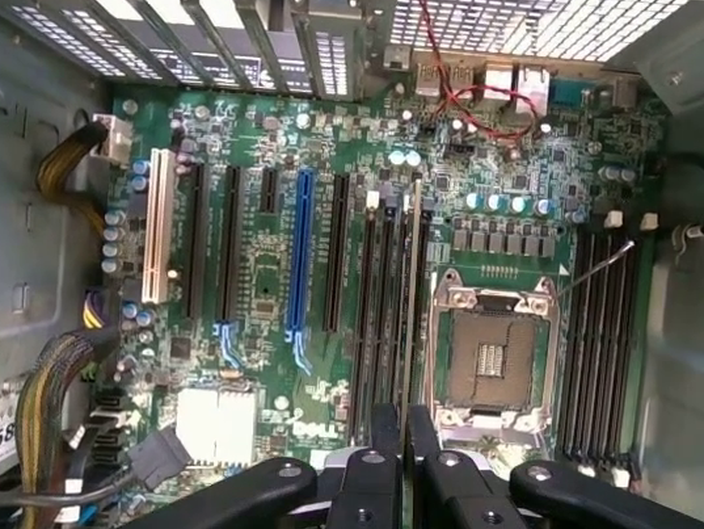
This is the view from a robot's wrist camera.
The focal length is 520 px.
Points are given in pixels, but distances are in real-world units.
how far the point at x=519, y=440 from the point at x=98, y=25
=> 299 millimetres
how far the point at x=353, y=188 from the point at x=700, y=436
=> 221 millimetres
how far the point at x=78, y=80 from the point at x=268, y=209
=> 118 millimetres
